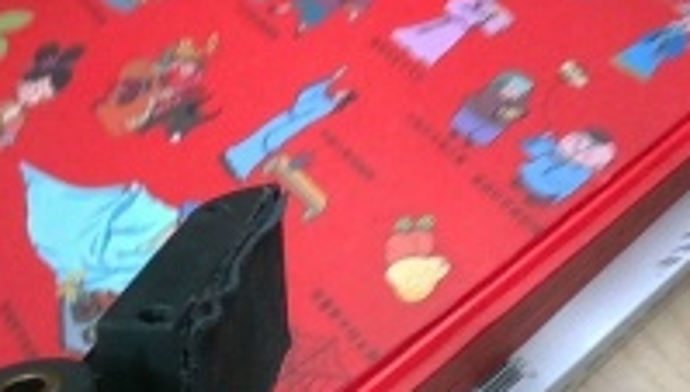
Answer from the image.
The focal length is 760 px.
Input: From where the camera sits, does the point at (15, 317) lie nearer than the point at (26, 39)? (yes/no)
Output: yes
Input: From where the camera sits, does the thinner white book at (643, 293) lie nearer than the point at (188, 338)? (yes/no)
Output: no
Input: From where the camera sits, does the point at (539, 213) lie nearer than the point at (445, 29)? (yes/no)
Output: yes
